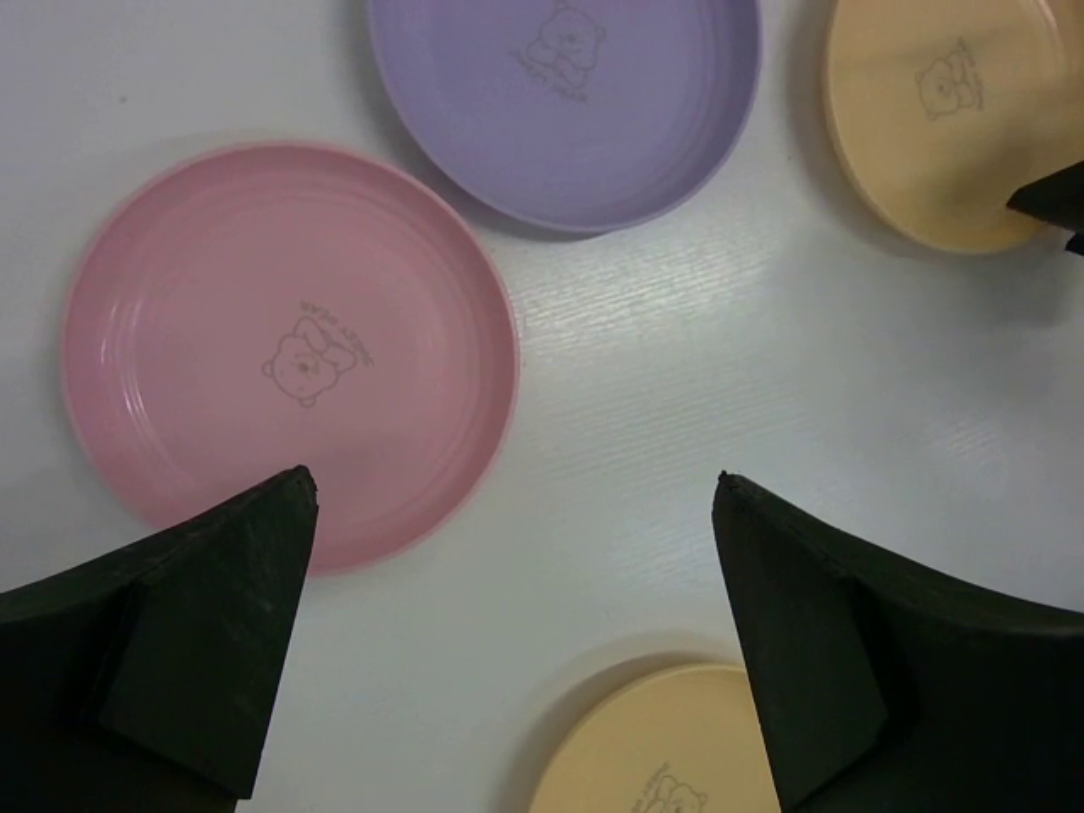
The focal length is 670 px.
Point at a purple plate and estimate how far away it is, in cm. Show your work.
Location: (578, 114)
Edges: (402, 116), (746, 116)
Span in the image = 746 − 402 = 344 px
Physical span ≈ 17.7 cm
Distance from the camera = focal length × physical span / span in the image = 670 × 17.7 / 344 = 34.5 cm
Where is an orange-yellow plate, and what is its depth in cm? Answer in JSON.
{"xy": [674, 744], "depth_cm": 39.0}
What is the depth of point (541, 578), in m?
0.363
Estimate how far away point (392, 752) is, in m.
0.351
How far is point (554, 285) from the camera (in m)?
0.352
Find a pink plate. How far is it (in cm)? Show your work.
Location: (283, 305)
Edges: (75, 287), (510, 415)
Span in the image = √((510 − 75)² + (415 − 287)²) = 453 px
Physical span ≈ 19.7 cm
Distance from the camera = focal length × physical span / span in the image = 670 × 19.7 / 453 = 29.1 cm
